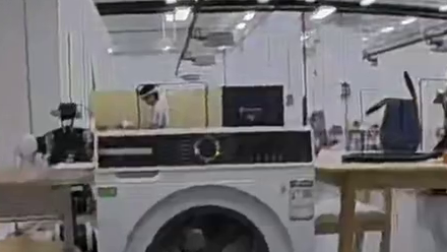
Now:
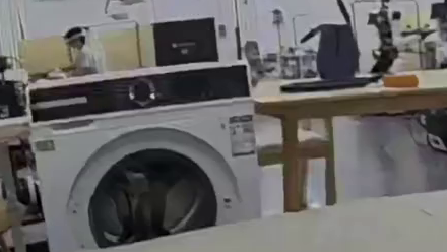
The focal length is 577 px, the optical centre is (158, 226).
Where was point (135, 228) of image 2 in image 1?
out of view
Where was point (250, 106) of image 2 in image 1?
[311, 171]
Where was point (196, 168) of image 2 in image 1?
[253, 228]
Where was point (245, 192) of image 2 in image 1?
out of view
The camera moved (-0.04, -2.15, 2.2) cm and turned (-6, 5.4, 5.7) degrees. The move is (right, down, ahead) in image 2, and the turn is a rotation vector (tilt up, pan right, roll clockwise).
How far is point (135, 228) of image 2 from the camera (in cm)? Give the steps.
In image 1: out of view, so can't triangulate
Depth ≈ 156.2 cm
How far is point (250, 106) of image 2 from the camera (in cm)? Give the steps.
In image 1: (311, 171)
Lens distortion: small
Without the rotation = (311, 171) rotated by (6, -5.4, -5.7) degrees = (247, 99)
Shift in y = 99 - 106 = -7 px, too small to triangulate
Depth ≈ 147.1 cm
